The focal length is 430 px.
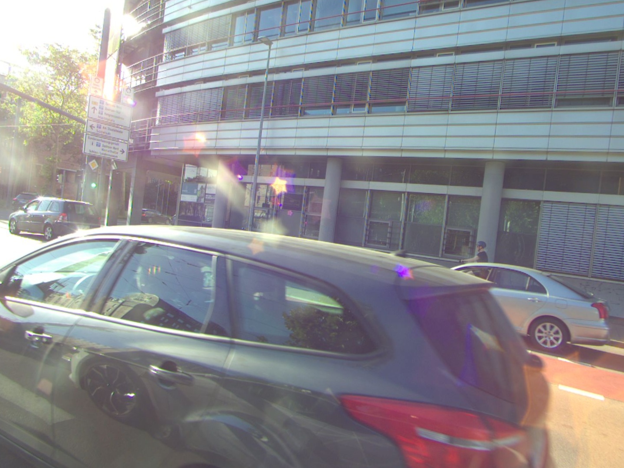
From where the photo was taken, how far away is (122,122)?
23.0 metres

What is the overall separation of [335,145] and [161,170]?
1616 cm

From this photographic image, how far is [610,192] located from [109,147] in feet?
72.5

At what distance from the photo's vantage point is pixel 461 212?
594 inches

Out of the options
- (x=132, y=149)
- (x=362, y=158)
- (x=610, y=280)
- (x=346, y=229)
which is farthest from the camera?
(x=132, y=149)

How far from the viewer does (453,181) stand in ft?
49.6

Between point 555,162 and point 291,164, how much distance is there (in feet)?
33.6

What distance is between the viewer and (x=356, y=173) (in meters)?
17.0

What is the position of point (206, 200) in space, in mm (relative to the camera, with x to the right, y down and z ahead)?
(-5705, -1738, 23367)

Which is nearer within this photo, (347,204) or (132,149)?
(347,204)

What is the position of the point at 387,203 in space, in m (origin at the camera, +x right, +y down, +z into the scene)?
(2.91, -1.11, 16.56)

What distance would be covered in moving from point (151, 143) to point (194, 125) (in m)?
3.72

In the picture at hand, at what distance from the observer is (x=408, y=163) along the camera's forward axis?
15.7m

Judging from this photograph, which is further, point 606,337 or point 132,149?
point 132,149

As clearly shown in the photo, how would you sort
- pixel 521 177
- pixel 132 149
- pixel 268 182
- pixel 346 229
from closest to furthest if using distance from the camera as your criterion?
pixel 521 177, pixel 346 229, pixel 268 182, pixel 132 149

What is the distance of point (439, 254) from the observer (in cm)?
1524

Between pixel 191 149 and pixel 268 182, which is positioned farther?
pixel 191 149

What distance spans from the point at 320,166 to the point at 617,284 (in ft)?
36.6

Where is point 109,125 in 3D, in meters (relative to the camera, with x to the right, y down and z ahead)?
(-12.62, -6.51, 27.12)

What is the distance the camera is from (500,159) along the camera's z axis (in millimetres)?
13192

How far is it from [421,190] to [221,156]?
956 centimetres

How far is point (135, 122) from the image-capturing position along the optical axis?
24.4 meters

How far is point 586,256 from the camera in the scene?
12830mm
